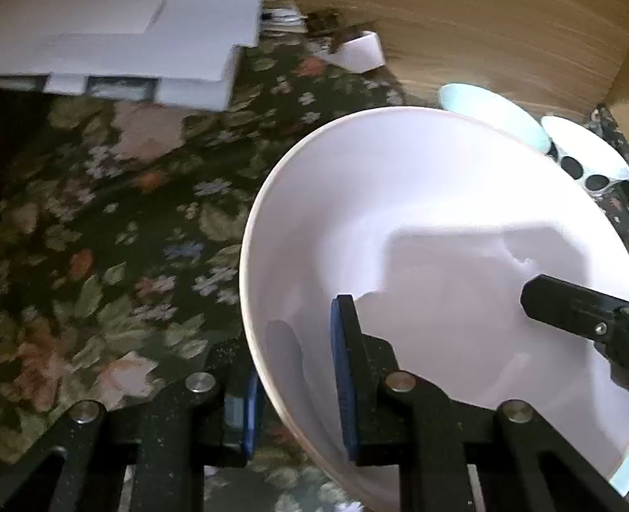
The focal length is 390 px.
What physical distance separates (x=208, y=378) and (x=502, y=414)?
0.212 ft

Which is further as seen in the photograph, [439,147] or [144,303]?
[144,303]

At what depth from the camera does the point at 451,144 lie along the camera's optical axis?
0.147 metres

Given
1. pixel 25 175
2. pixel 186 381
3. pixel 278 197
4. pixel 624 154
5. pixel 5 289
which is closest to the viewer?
pixel 186 381

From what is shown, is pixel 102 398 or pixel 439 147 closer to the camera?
pixel 439 147

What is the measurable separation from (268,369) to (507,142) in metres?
0.133

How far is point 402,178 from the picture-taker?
0.151 m

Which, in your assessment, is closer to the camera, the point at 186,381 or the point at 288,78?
the point at 186,381

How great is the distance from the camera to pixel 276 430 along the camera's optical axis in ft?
0.626

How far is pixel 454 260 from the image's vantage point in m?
0.158

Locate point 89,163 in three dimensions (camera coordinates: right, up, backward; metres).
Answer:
(-0.168, 0.065, -0.245)

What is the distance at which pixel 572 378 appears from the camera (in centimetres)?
12.7

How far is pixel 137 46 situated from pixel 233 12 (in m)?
0.067

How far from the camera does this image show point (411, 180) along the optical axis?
15.2cm

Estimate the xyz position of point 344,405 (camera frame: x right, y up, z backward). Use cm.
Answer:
(0.7, -3.4, -8.3)

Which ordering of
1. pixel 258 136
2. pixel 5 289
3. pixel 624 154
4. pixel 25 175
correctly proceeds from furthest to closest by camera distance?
pixel 624 154 → pixel 258 136 → pixel 25 175 → pixel 5 289

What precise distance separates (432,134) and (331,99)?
173mm

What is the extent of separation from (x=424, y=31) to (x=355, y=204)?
1.094 feet

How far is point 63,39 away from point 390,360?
0.240m

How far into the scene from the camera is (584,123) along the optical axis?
19.12 inches

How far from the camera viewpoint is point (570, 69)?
410 mm

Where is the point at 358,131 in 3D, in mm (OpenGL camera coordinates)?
(16, 44, -131)

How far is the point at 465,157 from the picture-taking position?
0.495 ft
